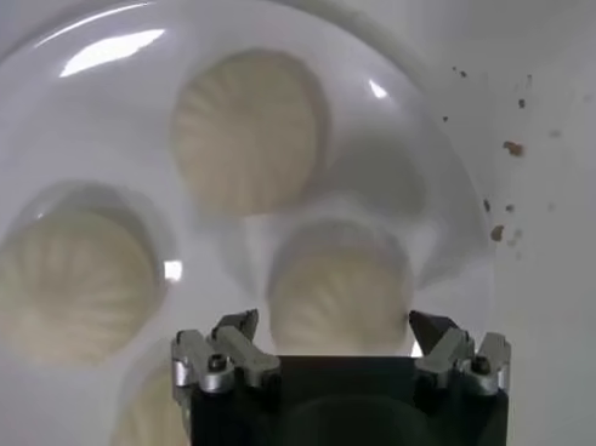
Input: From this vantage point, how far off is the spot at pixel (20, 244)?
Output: 8.4 inches
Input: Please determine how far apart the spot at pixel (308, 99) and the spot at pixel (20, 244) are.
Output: 6.8 inches
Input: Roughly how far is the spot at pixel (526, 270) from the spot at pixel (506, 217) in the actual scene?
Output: 1.6 inches
